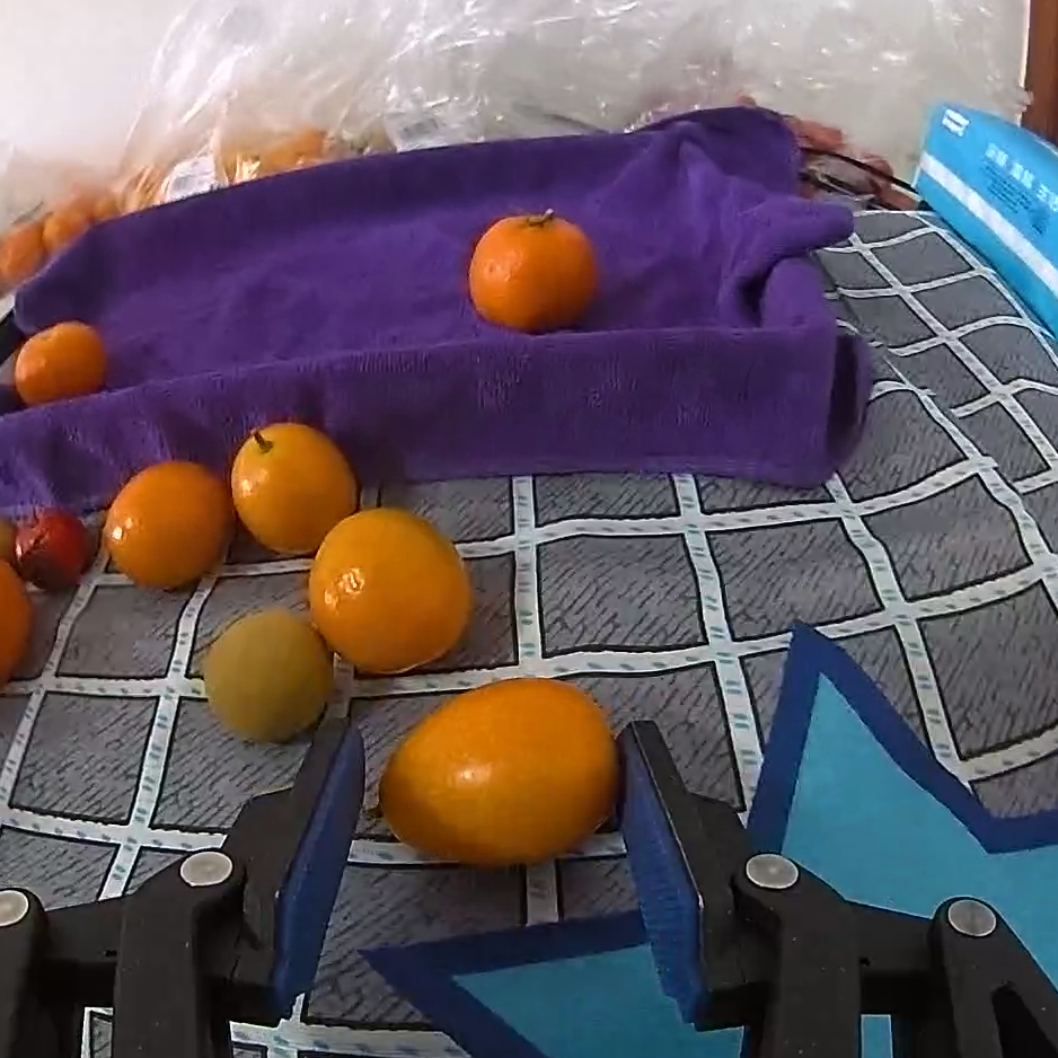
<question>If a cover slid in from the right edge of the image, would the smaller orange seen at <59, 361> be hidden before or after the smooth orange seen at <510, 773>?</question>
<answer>After.</answer>
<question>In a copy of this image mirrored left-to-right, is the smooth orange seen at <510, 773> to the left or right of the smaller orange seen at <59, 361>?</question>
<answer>Left.</answer>
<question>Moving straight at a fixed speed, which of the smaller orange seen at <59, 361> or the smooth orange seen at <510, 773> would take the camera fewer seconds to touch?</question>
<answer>The smooth orange.</answer>
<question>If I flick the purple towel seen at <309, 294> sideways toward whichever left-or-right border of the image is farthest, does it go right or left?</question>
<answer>Right.</answer>
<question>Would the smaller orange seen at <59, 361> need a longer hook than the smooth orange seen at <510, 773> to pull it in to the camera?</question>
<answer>Yes.</answer>
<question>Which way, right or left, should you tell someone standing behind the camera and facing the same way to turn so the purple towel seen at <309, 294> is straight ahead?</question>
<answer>Left.</answer>
